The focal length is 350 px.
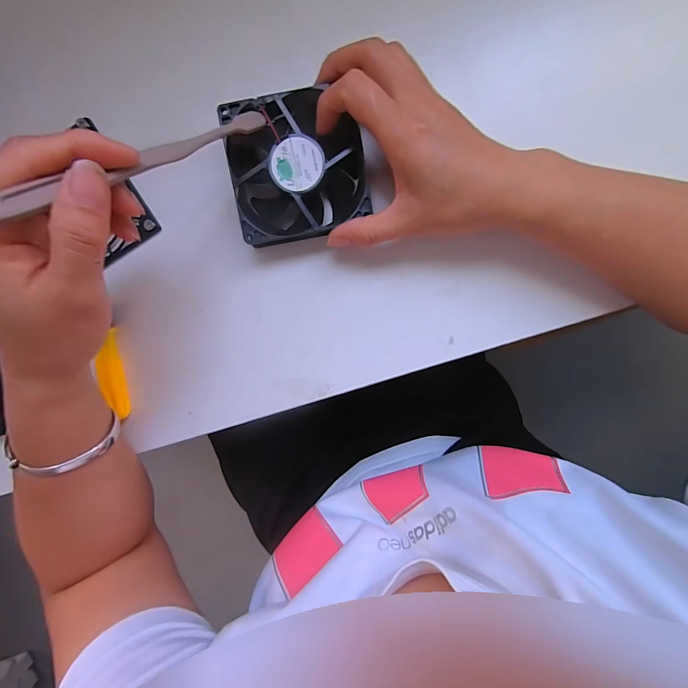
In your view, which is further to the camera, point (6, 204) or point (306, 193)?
point (306, 193)

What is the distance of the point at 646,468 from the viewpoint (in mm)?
376

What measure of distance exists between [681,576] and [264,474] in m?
0.45

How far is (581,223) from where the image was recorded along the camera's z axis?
217 millimetres

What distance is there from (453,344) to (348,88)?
0.619ft

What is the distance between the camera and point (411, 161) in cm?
21.2

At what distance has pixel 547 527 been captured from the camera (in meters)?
0.21

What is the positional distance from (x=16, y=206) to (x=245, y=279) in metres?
0.14

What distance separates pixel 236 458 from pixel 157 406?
0.26 meters

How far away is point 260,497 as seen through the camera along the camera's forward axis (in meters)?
0.51

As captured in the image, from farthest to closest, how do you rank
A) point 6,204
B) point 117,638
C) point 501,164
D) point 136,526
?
point 136,526
point 117,638
point 501,164
point 6,204

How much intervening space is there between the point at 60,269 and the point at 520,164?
0.25m

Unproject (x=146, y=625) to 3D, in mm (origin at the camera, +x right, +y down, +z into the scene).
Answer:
(-137, 195, 246)

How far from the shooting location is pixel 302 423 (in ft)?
1.66

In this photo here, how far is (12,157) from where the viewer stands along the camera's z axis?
143 mm

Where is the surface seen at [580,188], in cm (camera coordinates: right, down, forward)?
(14.3, -9.4, 21.4)

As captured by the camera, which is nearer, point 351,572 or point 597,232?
point 597,232

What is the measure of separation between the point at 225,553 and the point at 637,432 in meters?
0.95

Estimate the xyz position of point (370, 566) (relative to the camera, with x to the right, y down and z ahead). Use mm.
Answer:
(19, 158, 252)

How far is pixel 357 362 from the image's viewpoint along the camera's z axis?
28.7 centimetres

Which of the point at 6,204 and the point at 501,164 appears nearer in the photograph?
the point at 6,204

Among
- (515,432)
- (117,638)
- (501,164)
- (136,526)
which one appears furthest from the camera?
(515,432)

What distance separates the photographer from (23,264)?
0.517ft
